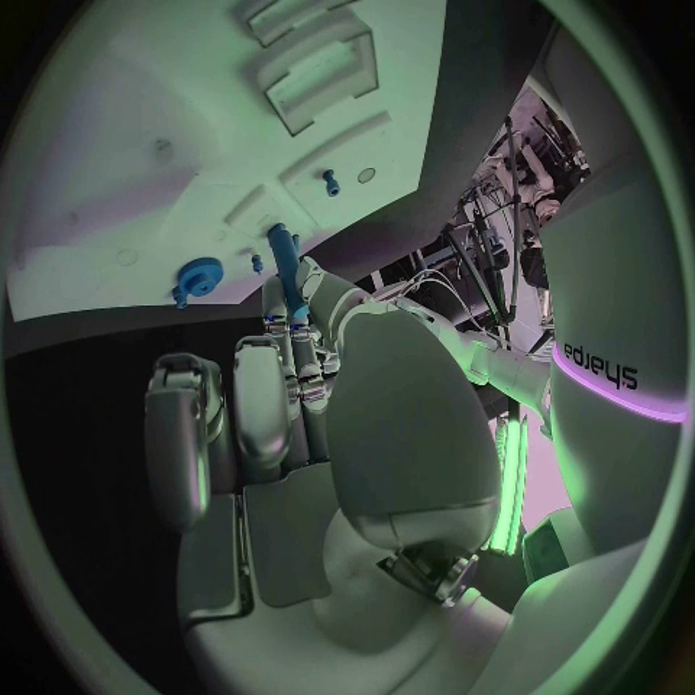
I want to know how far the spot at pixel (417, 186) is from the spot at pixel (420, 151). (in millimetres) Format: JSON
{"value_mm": 82}

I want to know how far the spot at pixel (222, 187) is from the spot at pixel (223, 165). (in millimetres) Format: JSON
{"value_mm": 21}

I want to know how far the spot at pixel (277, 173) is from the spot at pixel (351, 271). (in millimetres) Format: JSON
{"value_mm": 438}

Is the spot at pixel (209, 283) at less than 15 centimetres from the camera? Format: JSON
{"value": false}

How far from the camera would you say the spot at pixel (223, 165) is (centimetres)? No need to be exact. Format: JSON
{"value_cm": 11}

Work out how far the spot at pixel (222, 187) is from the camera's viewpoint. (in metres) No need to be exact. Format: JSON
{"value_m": 0.13}

